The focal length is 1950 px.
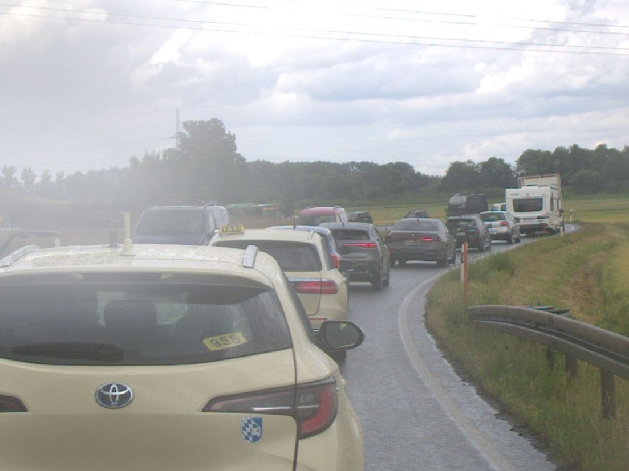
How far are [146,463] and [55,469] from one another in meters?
0.32

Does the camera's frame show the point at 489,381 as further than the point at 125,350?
Yes

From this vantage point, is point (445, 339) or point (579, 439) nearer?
point (579, 439)

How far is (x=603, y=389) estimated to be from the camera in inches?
639

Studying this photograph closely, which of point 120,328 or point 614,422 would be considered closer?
point 120,328

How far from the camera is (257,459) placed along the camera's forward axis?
6.42m

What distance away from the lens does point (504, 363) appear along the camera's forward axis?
19963 millimetres

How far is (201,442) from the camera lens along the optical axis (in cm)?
635

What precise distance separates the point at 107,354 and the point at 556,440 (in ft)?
23.8

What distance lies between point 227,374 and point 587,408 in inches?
366

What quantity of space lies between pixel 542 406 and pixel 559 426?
160cm

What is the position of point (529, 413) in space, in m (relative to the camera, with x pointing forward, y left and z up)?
(15.76, -1.72, -1.42)

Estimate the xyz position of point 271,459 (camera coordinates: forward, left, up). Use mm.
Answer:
(6440, 141, -736)

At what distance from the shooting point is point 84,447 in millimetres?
6376

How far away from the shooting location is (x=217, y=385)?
6.44m

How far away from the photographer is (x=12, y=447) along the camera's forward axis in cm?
635

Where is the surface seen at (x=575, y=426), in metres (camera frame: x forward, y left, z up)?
(13.99, -1.85, -1.35)

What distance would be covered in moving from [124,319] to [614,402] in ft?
26.9

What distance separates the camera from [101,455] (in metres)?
6.47

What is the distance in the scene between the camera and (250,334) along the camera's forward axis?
7.00 metres

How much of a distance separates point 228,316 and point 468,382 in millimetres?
12448

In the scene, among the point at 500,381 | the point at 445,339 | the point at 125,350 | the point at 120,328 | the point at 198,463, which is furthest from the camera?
the point at 445,339

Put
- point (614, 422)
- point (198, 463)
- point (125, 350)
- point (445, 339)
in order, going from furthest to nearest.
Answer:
point (445, 339), point (614, 422), point (125, 350), point (198, 463)
